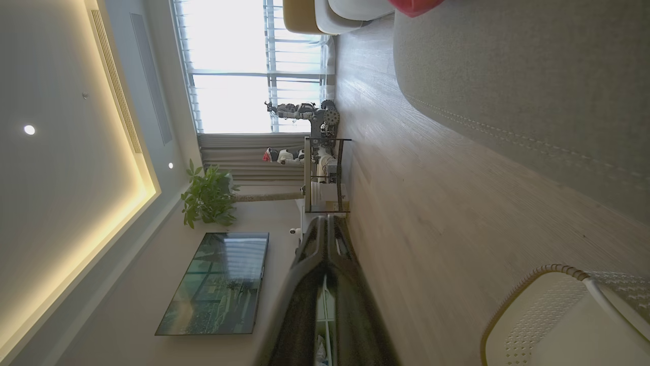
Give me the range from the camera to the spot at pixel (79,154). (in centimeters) Maybe 257.0 centimeters.
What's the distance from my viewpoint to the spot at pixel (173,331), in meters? 1.927 meters.
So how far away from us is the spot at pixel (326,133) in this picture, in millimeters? Close to 3539 millimeters.
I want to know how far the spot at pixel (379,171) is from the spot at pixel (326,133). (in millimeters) It comes to 2040 millimeters.
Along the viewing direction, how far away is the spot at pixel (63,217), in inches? It's 92.9 inches away.
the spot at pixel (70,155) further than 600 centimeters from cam Nope
